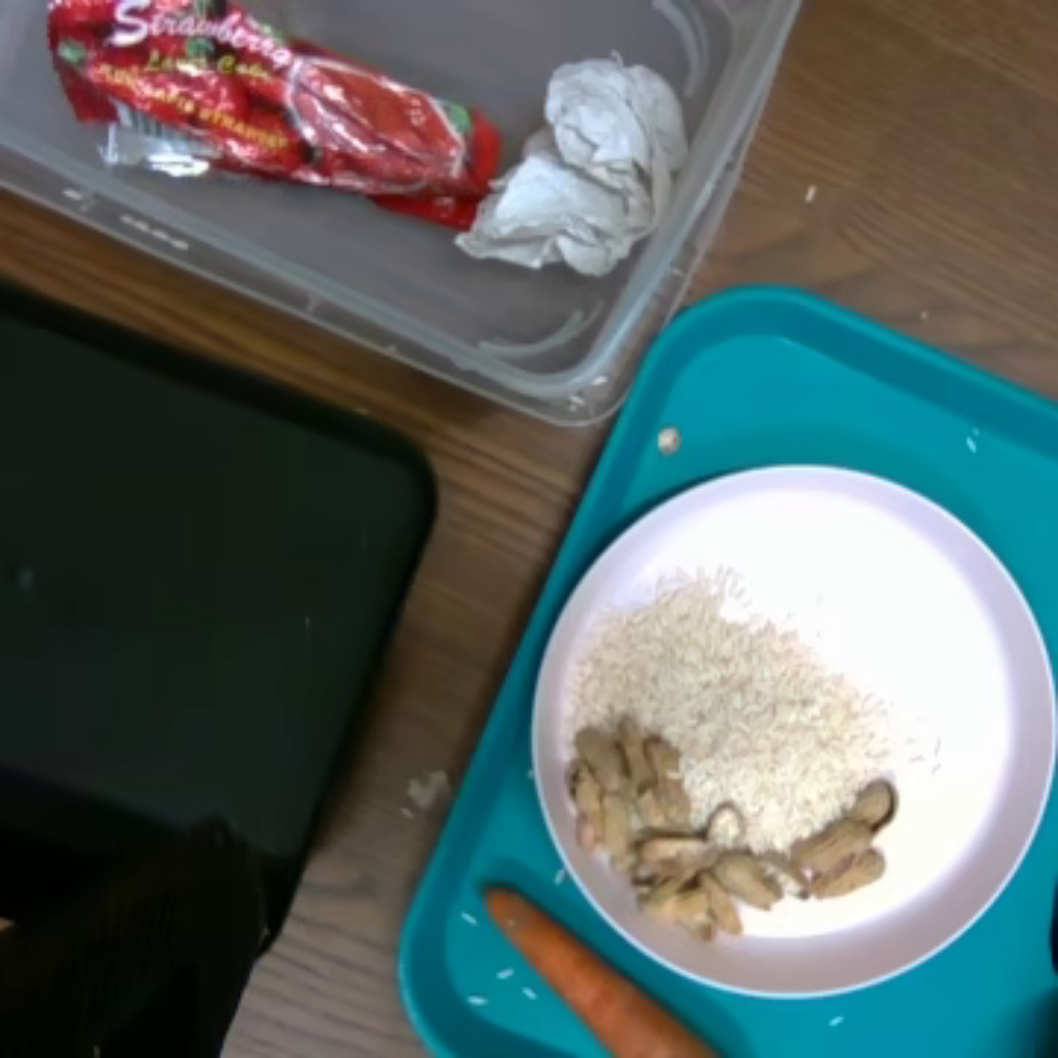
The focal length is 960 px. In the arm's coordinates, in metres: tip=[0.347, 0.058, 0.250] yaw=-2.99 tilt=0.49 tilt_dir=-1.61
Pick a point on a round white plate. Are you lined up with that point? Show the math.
Round white plate: pixel (850, 556)
Spot straight below the gripper: (586, 644)
Offset right in the picture ≈ 0.096 m
Offset up in the picture ≈ 0.032 m
Picture right, in the arm's axes = (cos(yaw), sin(yaw)) = (cos(-2.99), sin(-2.99)) = (-0.989, -0.151)
Picture up, in the arm's axes = (-sin(yaw), cos(yaw)) = (0.151, -0.989)
Move = offset right × picture right + offset up × picture up = 0.096 × (-0.989, -0.151) + 0.032 × (0.151, -0.989) = (-0.090, -0.046) m
Target = tip + move = (0.347, 0.058) + (-0.090, -0.046) = (0.257, 0.012) m
Distance to move = √((-0.090)² + (-0.046)²) = 0.101 m
Lined up (within 0.02 m)? 0.101 ≥ 0.02, so no
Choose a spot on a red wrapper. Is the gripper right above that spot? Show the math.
Red wrapper: pixel (224, 98)
Spot straight below the gripper: (586, 644)
Offset right in the picture ≈ -0.120 m
Offset up in the picture ≈ 0.176 m
Picture right, in the arm's axes = (cos(yaw), sin(yaw)) = (cos(-2.99), sin(-2.99)) = (-0.989, -0.151)
Picture up, in the arm's axes = (-sin(yaw), cos(yaw)) = (0.151, -0.989)
Move = offset right × picture right + offset up × picture up = -0.120 × (-0.989, -0.151) + 0.176 × (0.151, -0.989) = (0.145, -0.156) m
Target = tip + move = (0.347, 0.058) + (0.145, -0.156) = (0.492, -0.098) m
Distance to move = √(0.145² + (-0.156)²) = 0.213 m
Lined up (within 0.02 m)? 0.213 ≥ 0.02, so no
